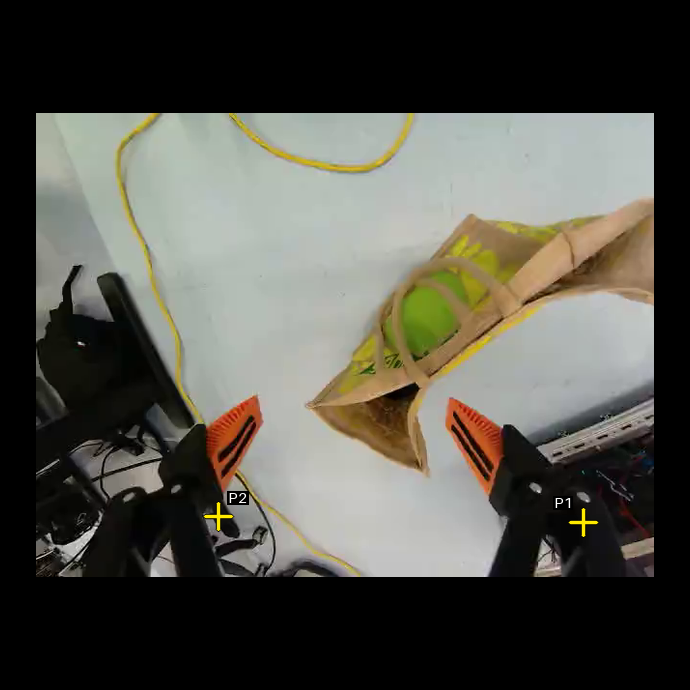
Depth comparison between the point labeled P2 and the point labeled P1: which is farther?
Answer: the point labeled P2
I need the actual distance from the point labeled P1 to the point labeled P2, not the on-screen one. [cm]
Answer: 144.3 cm
